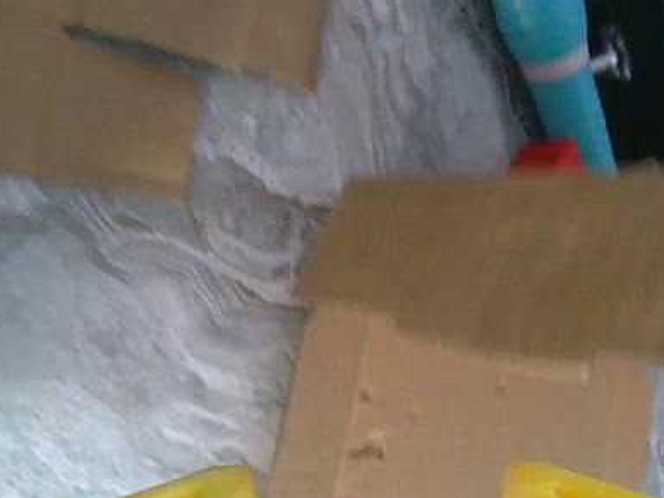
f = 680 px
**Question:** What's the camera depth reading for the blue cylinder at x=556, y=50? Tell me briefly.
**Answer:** I'd estimate 0.336 meters.

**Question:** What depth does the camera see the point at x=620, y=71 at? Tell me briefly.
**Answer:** That's 0.400 meters.

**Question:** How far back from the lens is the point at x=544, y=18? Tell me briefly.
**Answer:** Maybe 0.327 meters.

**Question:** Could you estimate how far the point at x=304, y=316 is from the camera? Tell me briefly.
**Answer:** I'd estimate 0.277 meters.

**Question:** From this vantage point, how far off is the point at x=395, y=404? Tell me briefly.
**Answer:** The point at x=395, y=404 sits about 0.310 meters away.

